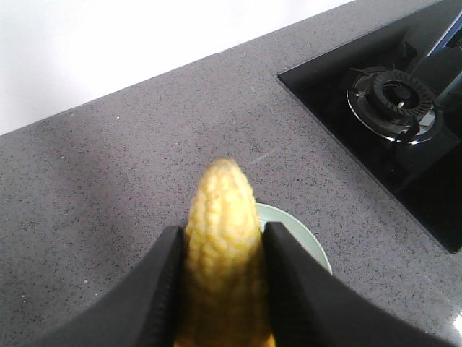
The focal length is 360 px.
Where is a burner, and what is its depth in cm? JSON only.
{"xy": [390, 101], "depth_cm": 63.4}
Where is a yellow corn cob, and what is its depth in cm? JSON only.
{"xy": [224, 310], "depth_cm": 10.2}
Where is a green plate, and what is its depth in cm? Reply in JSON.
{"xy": [268, 213], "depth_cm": 49.4}
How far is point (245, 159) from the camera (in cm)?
56.3
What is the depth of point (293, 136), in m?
0.602
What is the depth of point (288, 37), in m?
0.743
